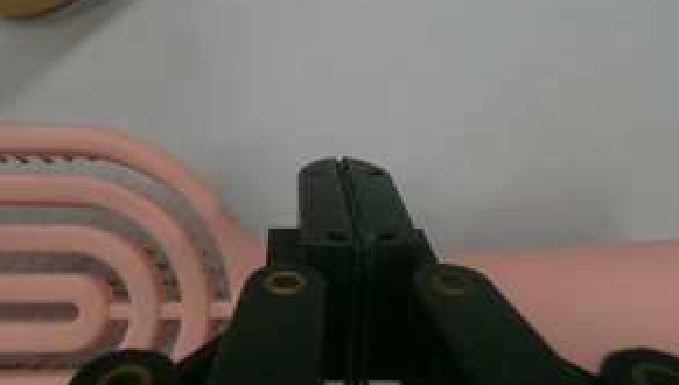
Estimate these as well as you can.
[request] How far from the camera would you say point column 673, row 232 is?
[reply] About 14.7 cm from the camera.
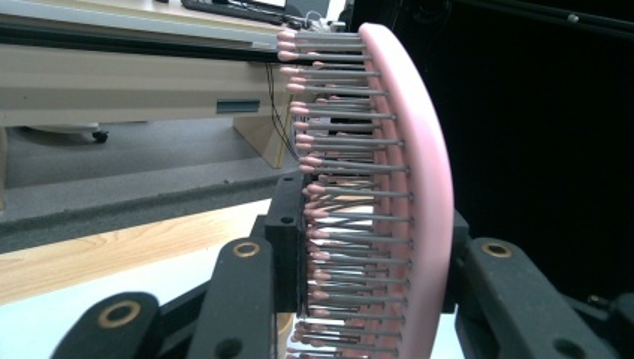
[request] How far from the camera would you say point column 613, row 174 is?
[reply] About 91.2 cm from the camera.
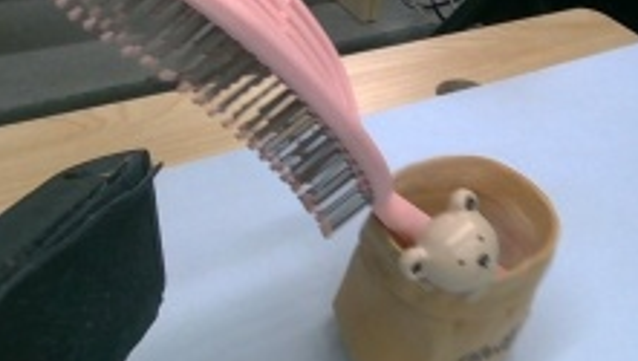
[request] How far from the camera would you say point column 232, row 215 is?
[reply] About 33.9 cm from the camera.
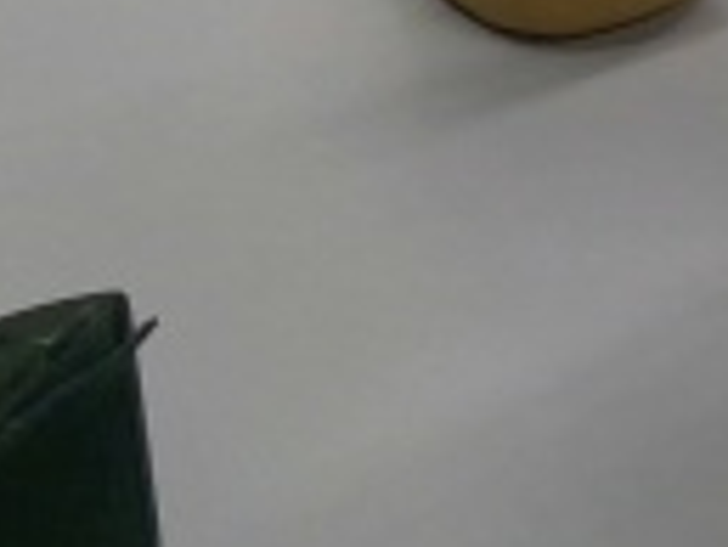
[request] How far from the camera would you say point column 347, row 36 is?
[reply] About 30.4 cm from the camera.
